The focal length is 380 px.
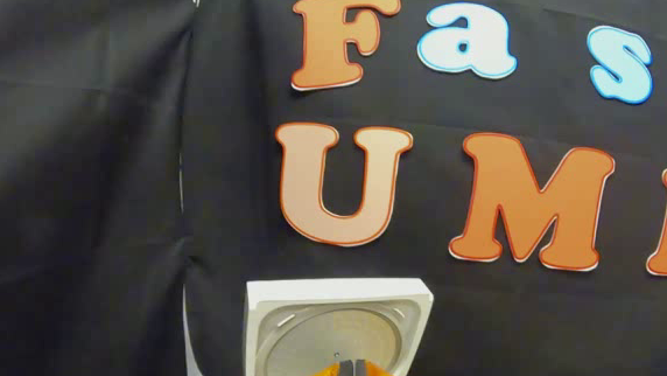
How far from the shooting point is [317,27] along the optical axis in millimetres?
901

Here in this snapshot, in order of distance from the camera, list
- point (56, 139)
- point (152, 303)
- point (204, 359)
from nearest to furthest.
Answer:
1. point (56, 139)
2. point (152, 303)
3. point (204, 359)

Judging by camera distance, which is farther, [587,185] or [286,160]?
[286,160]

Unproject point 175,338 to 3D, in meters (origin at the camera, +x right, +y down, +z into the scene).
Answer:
(-0.445, 0.460, 0.889)

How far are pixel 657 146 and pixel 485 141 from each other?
466mm

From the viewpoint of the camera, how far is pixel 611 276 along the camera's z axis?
0.67m

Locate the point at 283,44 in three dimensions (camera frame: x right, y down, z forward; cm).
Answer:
(-13.5, -43.4, 92.5)

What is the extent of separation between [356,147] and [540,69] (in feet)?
1.65

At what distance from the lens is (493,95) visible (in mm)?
783

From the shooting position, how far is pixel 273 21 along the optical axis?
3.079ft

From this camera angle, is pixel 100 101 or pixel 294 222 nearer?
pixel 100 101

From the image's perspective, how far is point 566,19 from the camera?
737 millimetres

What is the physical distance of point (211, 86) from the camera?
0.95 metres

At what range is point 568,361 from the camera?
26.66 inches

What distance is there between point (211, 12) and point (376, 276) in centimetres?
95.9

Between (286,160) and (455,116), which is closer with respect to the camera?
(455,116)

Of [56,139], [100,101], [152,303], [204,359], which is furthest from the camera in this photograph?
[204,359]

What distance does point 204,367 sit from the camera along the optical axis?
92.7 centimetres

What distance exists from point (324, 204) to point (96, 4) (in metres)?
0.79

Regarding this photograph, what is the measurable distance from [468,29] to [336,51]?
1.103 ft

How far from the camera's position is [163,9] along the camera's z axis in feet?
2.80

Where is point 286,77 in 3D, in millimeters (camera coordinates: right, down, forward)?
(-123, -323, 920)

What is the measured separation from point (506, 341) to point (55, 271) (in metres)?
1.00
